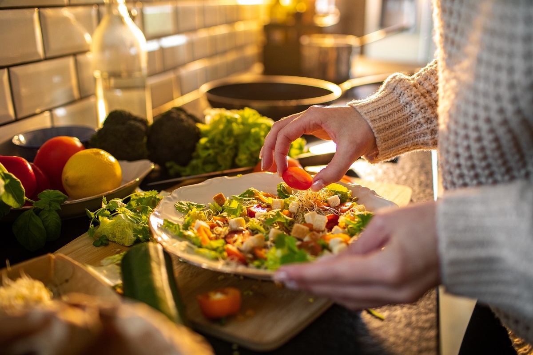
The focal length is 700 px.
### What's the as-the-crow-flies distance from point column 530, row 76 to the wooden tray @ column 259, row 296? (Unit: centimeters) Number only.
34.5

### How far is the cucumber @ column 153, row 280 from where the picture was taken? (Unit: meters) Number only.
0.680

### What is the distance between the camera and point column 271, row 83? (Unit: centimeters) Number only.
147.6

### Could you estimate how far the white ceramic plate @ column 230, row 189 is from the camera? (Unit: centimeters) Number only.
92.7

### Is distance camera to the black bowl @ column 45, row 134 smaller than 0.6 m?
No

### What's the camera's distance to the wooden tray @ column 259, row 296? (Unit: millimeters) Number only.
734

